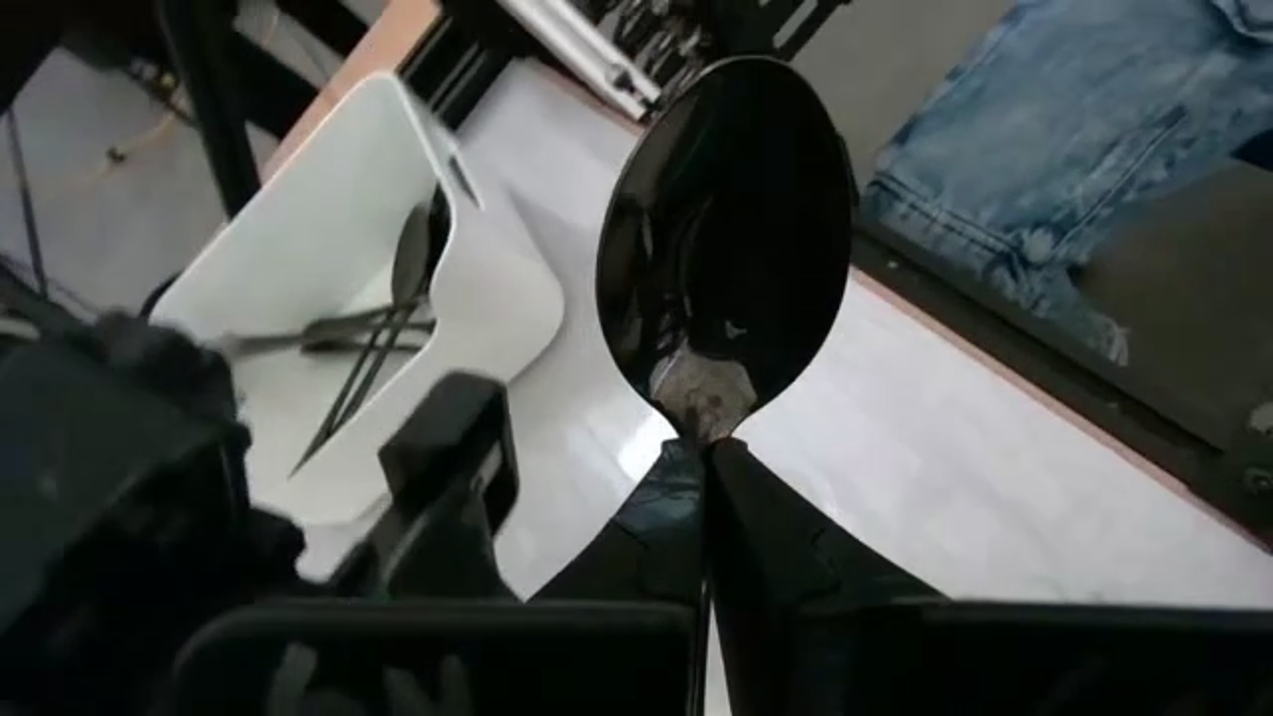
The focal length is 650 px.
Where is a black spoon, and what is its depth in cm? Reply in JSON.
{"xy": [723, 257], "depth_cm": 10.0}
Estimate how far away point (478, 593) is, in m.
0.152
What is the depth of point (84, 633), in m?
0.118
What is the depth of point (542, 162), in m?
0.359
